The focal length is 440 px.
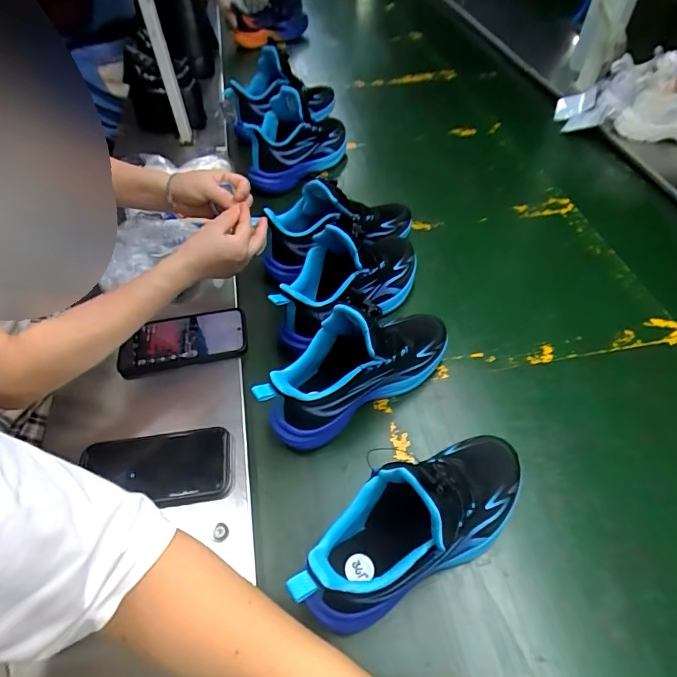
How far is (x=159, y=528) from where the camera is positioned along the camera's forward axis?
0.898ft

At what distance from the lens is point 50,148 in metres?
0.68

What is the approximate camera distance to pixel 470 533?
416mm

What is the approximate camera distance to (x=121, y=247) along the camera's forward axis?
2.248ft

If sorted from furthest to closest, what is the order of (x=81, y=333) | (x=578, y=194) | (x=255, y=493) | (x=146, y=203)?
(x=578, y=194) → (x=146, y=203) → (x=255, y=493) → (x=81, y=333)

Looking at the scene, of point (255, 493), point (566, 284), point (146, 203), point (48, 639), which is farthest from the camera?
point (566, 284)

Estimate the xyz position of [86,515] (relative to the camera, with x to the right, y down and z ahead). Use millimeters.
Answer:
(-139, 97, 240)

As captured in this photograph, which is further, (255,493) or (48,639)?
(255,493)

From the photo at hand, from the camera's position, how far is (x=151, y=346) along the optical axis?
588mm

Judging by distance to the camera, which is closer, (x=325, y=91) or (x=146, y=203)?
(x=146, y=203)

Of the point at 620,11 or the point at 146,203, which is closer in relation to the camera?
the point at 146,203

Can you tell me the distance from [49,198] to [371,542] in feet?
2.43

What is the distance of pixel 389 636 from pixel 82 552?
31.6 cm

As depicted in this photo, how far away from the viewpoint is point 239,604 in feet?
0.86

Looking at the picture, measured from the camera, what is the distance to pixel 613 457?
0.51m

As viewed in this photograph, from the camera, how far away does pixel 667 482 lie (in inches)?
19.25

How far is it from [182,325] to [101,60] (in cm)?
124.0

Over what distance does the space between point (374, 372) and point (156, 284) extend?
10.41 inches

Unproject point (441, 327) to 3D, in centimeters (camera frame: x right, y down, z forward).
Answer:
(13.6, -1.5, 57.9)

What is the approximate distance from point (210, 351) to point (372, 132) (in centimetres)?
67.7

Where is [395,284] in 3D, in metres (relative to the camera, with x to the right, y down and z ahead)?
(0.083, -0.078, 0.636)

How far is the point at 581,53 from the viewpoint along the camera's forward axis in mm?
1130

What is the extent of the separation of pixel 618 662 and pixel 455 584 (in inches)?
5.91
